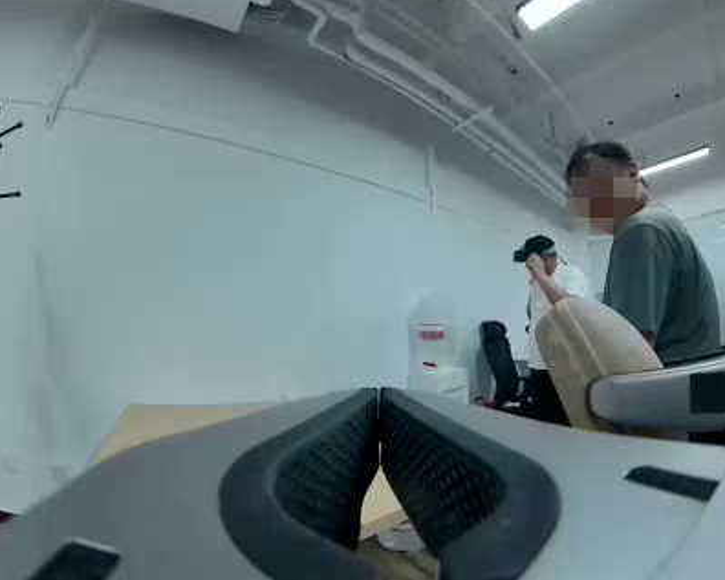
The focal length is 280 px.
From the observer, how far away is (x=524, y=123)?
3099 millimetres

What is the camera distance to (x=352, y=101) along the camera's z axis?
2198 mm

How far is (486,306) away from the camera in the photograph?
9.432 ft

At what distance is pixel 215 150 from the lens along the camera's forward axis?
1535 millimetres

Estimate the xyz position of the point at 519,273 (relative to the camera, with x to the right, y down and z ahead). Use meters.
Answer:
(2.115, -0.189, 3.411)

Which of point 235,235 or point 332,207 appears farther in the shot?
point 332,207

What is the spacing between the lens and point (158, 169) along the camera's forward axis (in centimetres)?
134.6

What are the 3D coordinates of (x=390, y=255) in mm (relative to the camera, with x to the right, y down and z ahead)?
(230, -282, 2226)

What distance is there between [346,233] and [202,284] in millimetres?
1043

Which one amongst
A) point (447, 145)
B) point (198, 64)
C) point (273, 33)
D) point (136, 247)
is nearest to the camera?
point (136, 247)

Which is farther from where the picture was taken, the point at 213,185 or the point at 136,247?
the point at 213,185

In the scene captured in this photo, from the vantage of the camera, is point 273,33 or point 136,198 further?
point 273,33

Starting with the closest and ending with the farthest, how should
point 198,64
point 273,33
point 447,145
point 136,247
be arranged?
point 136,247, point 198,64, point 273,33, point 447,145

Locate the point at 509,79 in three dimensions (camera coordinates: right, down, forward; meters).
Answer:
(2.053, -2.927, 2.902)

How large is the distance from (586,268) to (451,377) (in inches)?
201.69

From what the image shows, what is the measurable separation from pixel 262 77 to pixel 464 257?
249.8cm

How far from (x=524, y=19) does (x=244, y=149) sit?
2.264 meters

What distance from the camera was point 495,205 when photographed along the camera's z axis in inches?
130.24

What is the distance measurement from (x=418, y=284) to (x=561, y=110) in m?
4.058

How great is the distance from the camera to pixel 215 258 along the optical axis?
4.952 feet

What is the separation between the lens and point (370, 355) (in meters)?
2.010

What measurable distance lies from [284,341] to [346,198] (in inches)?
44.98

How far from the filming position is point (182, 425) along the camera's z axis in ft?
3.335
